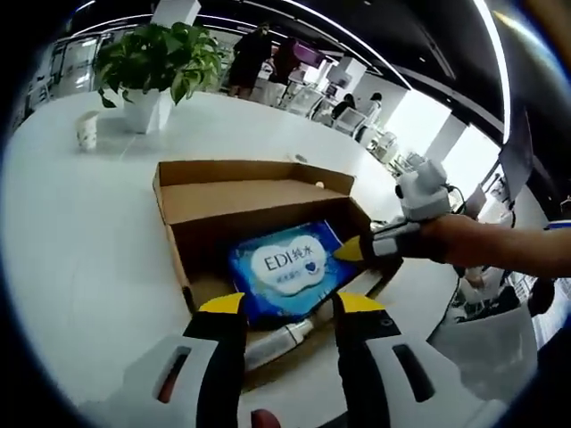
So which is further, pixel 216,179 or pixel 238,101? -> pixel 238,101
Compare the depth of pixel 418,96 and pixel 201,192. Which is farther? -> pixel 418,96
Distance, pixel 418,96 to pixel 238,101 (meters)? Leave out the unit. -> 5.69
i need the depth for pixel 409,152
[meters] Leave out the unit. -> 4.22
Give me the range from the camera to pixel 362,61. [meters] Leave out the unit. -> 4.49
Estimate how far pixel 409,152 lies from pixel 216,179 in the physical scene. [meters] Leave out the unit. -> 5.35
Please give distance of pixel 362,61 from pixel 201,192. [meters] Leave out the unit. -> 7.05
